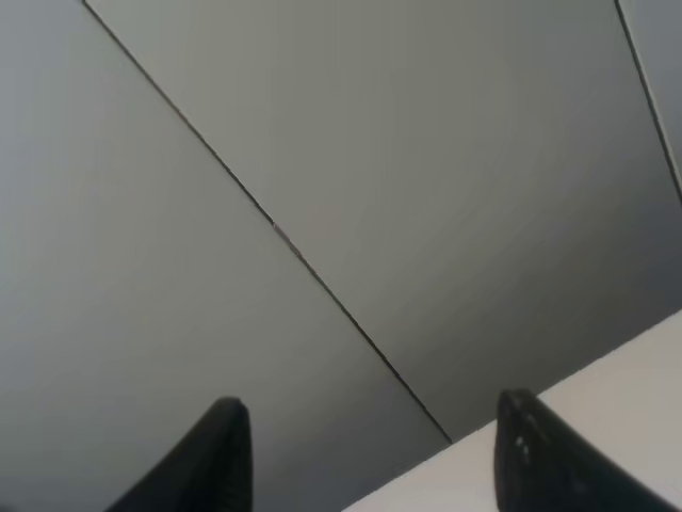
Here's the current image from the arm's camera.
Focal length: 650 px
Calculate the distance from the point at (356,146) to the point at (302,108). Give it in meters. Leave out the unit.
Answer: 0.063
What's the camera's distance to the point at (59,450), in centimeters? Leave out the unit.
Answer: 67.6
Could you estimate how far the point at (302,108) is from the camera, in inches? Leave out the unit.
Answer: 21.7
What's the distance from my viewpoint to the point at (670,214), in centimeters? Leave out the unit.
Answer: 72.0
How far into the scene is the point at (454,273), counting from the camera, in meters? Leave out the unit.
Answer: 0.686
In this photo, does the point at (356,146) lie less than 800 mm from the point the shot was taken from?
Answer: yes
